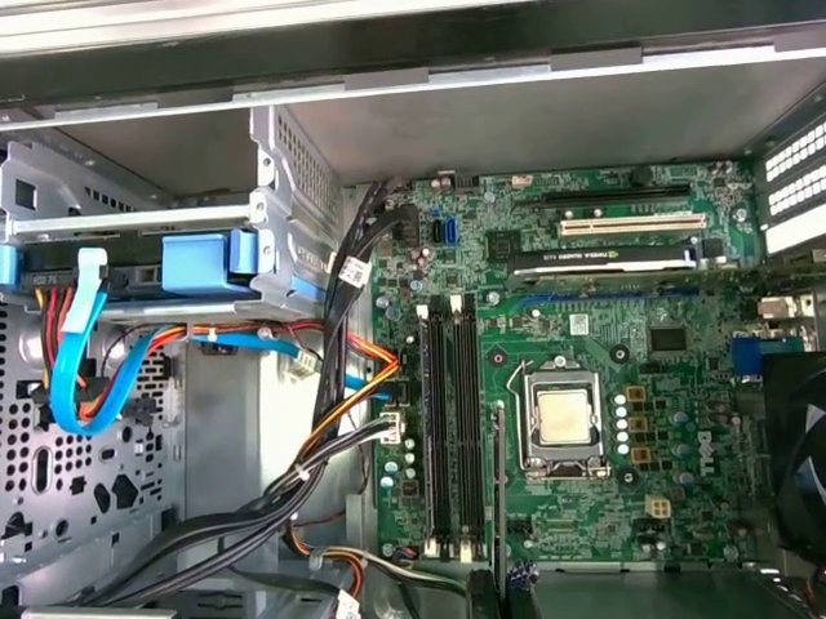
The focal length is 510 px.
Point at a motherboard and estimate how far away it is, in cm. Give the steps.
Position in the image: (563, 312)
Opposite edges: (587, 171), (592, 562)
Apparent span = √((592 - 587)² + (562 - 171)²) = 391 px
Physical span ≈ 22.9 cm
Distance from the camera = focal length · physical span / apparent span = 510 · 22.9 / 391 = 29.9 cm
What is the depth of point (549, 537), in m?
0.29
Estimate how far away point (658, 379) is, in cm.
29.9
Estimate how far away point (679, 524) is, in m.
0.29
